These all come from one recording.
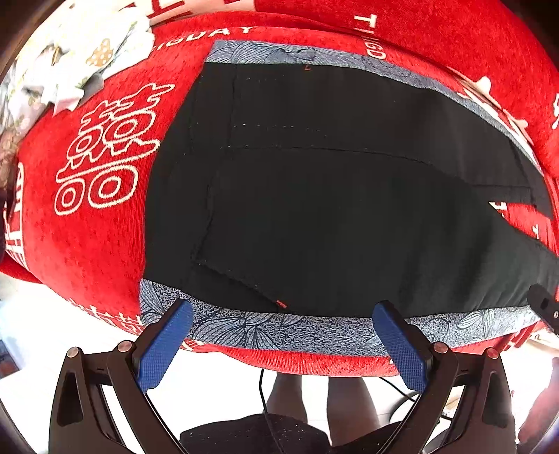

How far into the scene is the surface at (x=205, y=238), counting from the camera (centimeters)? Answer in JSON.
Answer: {"answer_cm": 18.7}
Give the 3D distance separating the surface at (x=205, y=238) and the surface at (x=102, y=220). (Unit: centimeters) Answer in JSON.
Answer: {"answer_cm": 14.1}
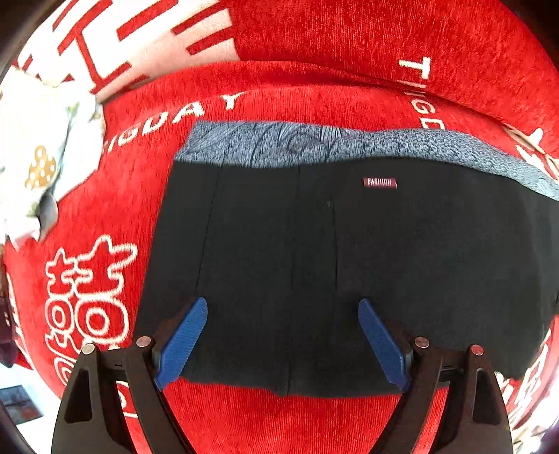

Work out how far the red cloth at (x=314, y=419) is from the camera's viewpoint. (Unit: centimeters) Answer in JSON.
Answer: {"answer_cm": 10.3}
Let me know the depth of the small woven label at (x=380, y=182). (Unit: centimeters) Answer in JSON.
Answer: {"answer_cm": 13.3}
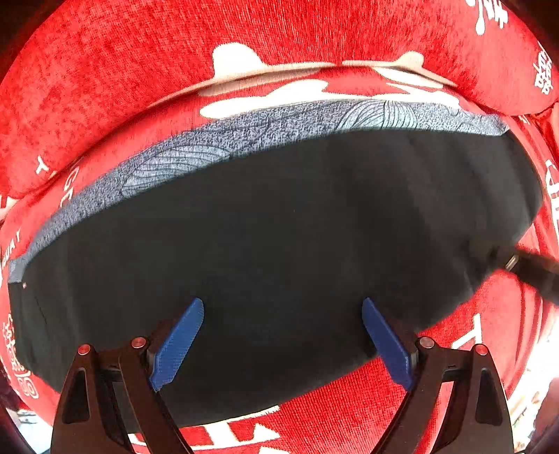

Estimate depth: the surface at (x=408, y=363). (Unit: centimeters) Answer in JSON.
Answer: {"answer_cm": 6.3}
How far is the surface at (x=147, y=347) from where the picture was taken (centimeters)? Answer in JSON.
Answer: {"answer_cm": 6.9}
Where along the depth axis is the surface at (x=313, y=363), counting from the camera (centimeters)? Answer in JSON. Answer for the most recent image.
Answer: {"answer_cm": 11.0}
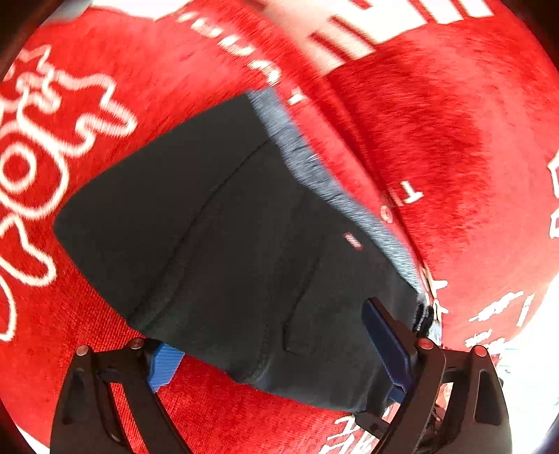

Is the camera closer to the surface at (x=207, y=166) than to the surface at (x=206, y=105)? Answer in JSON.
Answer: {"answer": true}
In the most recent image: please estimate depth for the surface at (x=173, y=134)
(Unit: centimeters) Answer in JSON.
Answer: {"answer_cm": 13.0}
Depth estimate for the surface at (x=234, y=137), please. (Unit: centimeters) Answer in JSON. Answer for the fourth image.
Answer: {"answer_cm": 16.2}
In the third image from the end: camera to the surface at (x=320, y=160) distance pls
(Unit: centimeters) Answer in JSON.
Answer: {"answer_cm": 14.5}
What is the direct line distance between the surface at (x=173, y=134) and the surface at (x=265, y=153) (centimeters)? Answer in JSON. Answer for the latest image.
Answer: {"answer_cm": 8.1}
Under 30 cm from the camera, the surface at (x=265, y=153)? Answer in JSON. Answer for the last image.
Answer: {"answer": true}
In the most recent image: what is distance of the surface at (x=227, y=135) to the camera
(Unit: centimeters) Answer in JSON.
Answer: {"answer_cm": 15.9}
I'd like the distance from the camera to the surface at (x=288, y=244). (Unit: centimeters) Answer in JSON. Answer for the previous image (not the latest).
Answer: {"answer_cm": 13.8}
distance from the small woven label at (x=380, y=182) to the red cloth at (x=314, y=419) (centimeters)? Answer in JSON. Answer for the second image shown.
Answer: {"answer_cm": 16.7}
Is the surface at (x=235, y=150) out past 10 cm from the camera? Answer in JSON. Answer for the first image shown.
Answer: {"answer": true}
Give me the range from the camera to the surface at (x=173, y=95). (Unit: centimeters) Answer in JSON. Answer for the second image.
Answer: {"answer_cm": 19.4}
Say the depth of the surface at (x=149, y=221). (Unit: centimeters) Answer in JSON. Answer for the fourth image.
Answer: {"answer_cm": 10.8}
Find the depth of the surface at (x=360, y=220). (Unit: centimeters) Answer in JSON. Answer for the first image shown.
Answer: {"answer_cm": 18.0}
